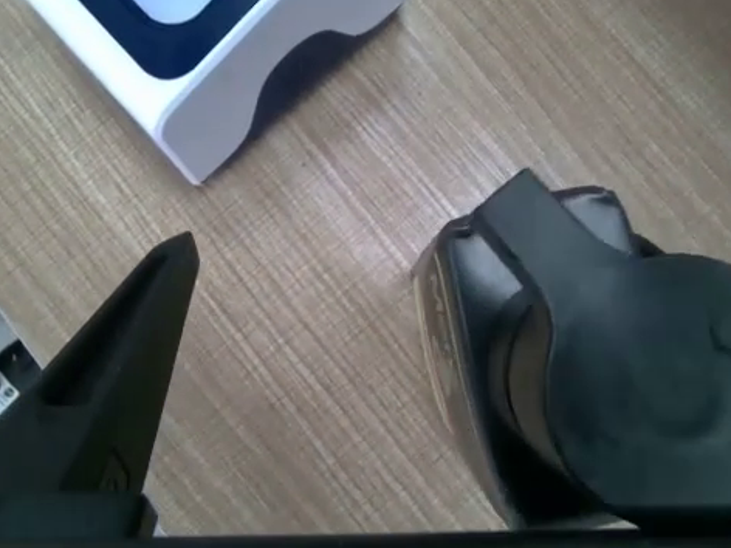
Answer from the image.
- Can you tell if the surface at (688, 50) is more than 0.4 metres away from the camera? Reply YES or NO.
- NO
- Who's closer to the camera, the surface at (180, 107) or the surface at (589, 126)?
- the surface at (180, 107)
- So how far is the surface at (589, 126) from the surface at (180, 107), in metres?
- approximately 0.15 metres
